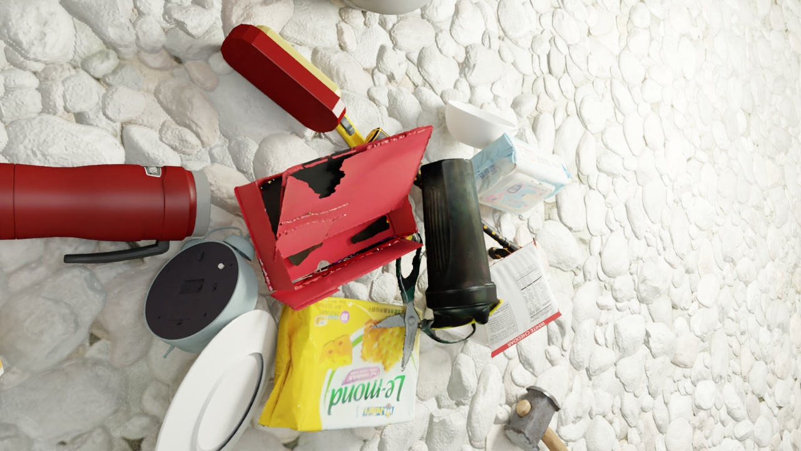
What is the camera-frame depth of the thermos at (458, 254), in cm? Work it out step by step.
Opposite edges: (437, 160), (466, 324)
True size parallel to the image plane ≈ 22.3 cm
Size in the image = √((466 − 437)² + (324 − 160)²) = 167 px
Focal length ≈ 570 px
Depth = focal length × true size ÷ size in the image = 570 × 22.3 ÷ 167 = 76.1 cm
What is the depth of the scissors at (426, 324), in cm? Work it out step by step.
Opposite edges: (421, 247), (401, 368)
True size parallel to the image plane ≈ 17.2 cm
Size in the image = √((421 − 401)² + (368 − 247)²) = 123 px
Depth = focal length × true size ÷ size in the image = 570 × 17.2 ÷ 123 = 79.7 cm
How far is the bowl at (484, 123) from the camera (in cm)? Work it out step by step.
Opposite edges: (446, 104), (513, 132)
True size parallel to the image plane ≈ 11.4 cm
Size in the image = √((513 − 446)² + (132 − 104)²) = 73 px
Depth = focal length × true size ÷ size in the image = 570 × 11.4 ÷ 73 = 89.0 cm
